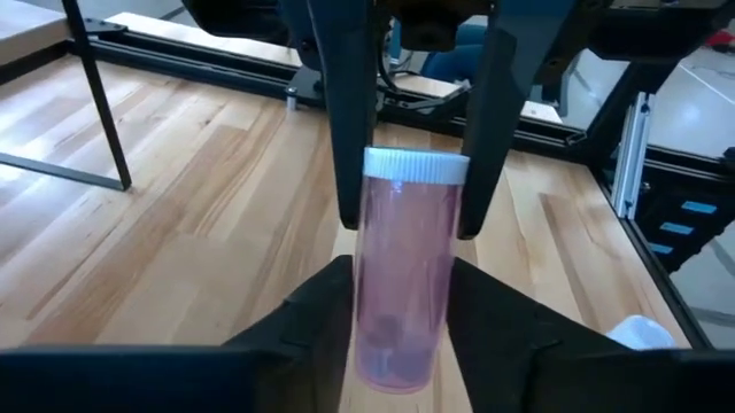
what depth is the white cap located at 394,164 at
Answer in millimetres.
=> 90 millimetres
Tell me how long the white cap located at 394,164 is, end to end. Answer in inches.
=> 1.0 inches
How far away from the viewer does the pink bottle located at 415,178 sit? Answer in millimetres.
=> 89 millimetres
